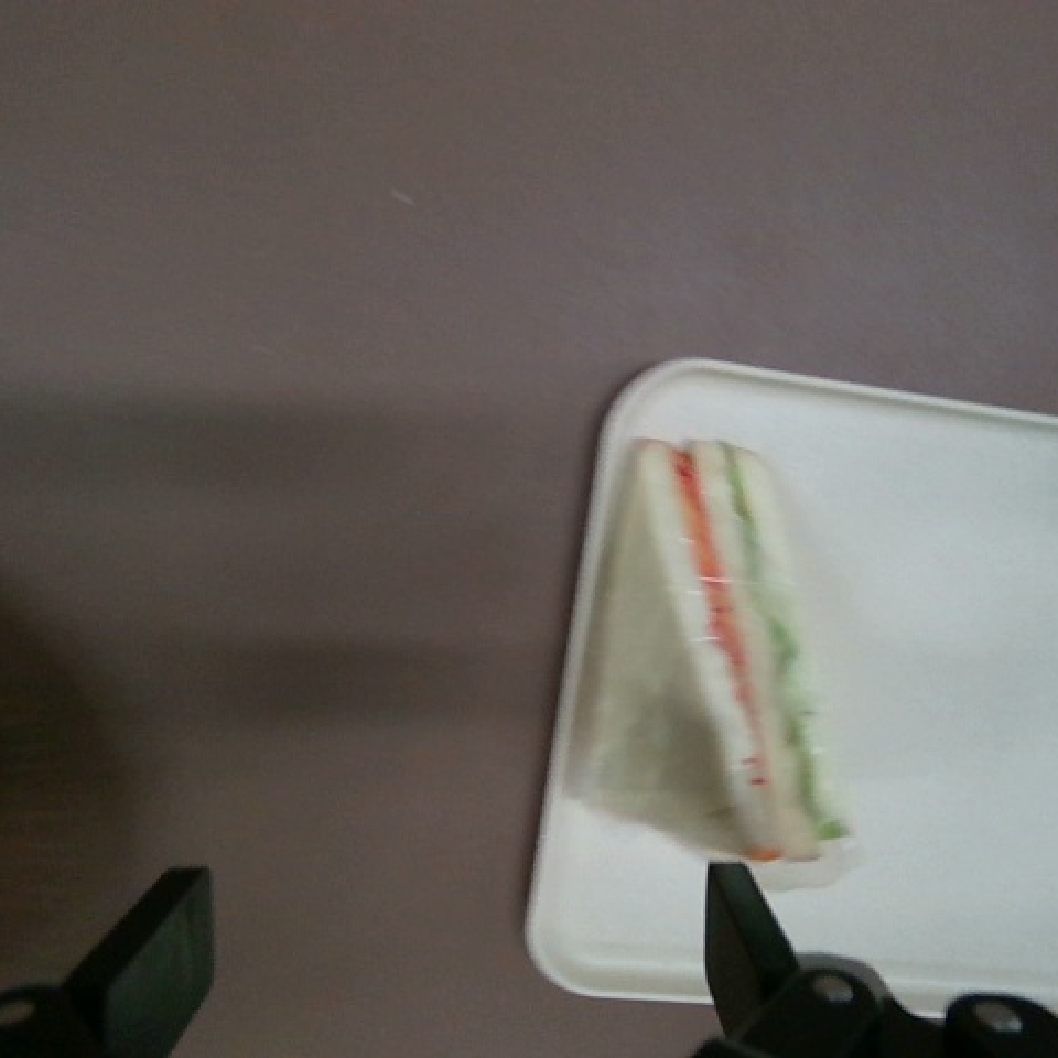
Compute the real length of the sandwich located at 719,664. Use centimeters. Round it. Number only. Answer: 15
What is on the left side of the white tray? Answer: a sandwich
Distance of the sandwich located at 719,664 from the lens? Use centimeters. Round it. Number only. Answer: 28
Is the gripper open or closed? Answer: open
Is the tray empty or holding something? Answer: holding something
